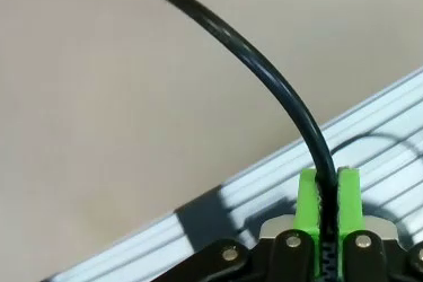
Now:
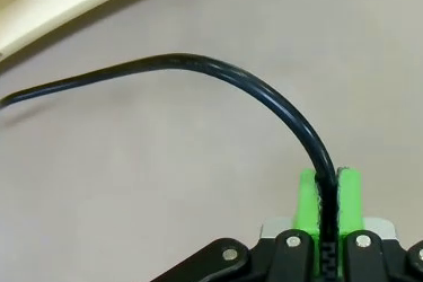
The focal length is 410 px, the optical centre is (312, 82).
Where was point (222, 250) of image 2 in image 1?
on the gripper
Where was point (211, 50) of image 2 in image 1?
out of view
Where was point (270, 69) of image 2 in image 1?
out of view
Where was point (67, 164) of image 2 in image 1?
out of view
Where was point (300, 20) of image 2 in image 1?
out of view
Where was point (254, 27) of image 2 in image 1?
out of view
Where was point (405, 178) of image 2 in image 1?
out of view
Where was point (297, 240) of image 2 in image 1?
on the gripper
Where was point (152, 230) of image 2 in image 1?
out of view
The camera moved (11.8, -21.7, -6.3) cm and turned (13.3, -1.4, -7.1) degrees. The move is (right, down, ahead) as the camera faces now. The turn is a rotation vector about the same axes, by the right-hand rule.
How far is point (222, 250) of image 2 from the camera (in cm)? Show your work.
Match in image 1: it moves with the camera, so can't triangulate
Estimated depth ≈ 10.1 cm
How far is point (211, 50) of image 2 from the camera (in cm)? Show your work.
Match in image 1: out of view, so can't triangulate
Estimated depth ≈ 39.0 cm
